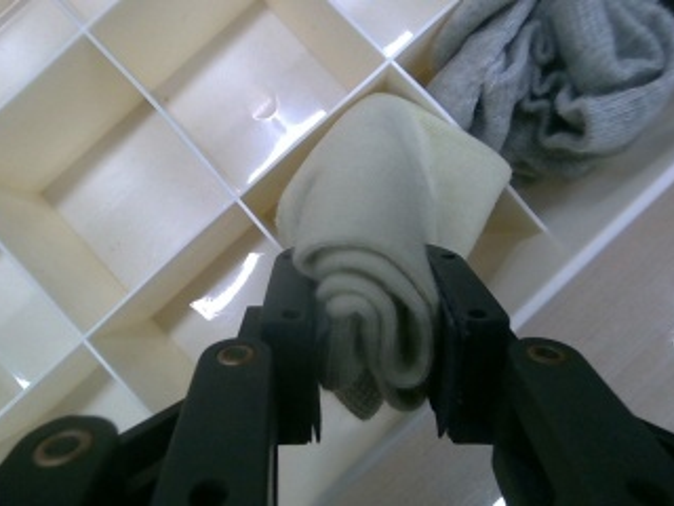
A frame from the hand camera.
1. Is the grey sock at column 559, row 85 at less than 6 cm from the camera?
No.
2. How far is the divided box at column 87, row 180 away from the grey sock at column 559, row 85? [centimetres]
Approx. 16.0 cm.
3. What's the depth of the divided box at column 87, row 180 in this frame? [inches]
Approx. 6.6 in.
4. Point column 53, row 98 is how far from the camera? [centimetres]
Approx. 13.3 cm.
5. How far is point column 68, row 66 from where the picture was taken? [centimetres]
Approx. 12.7 cm.
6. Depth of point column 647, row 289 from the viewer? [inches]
Approx. 7.0 in.
